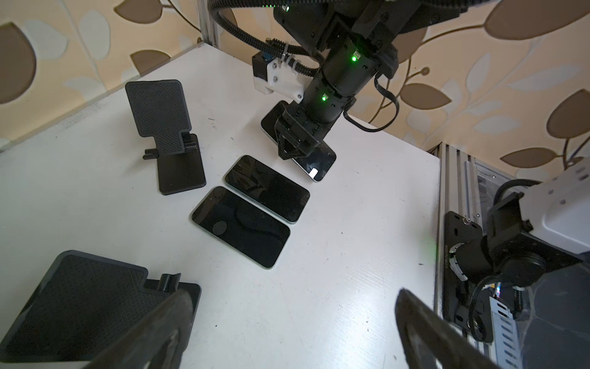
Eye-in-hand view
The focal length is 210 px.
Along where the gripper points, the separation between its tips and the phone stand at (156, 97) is 9.7 in.
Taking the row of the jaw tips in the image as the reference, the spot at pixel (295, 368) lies below it.
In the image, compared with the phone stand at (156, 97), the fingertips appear lower.
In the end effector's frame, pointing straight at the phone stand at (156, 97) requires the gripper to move up.
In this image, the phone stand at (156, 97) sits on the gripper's left.
